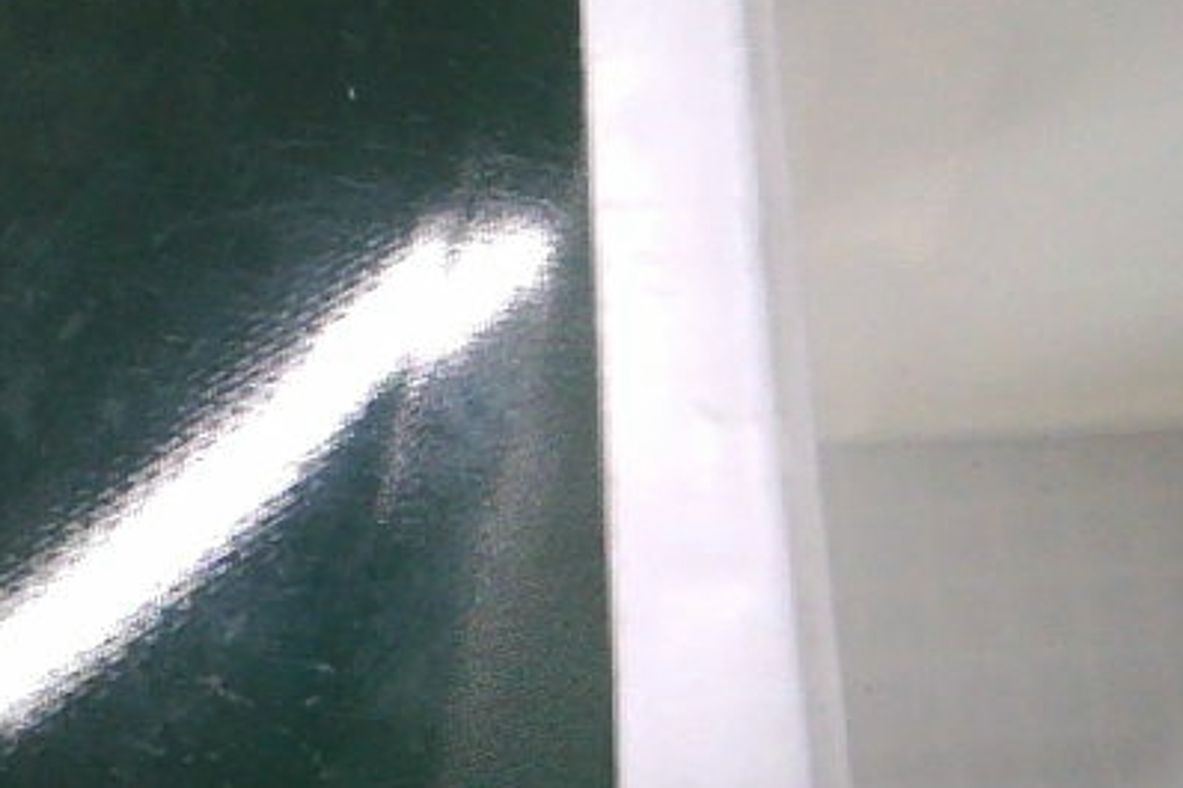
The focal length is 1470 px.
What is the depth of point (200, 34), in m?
0.396
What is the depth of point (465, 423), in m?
0.361
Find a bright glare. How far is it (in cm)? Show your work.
Location: (96, 590)
Edges: (210, 425), (278, 505)
Span in pixels = sqrt((278 - 210)^2 + (505 - 425)^2) = 105 px
Physical span: about 2.7 cm
Distance from the camera = focal length * physical span / span in pixels = 1470 * 2.7 / 105 = 37.8 cm
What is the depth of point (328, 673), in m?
0.339
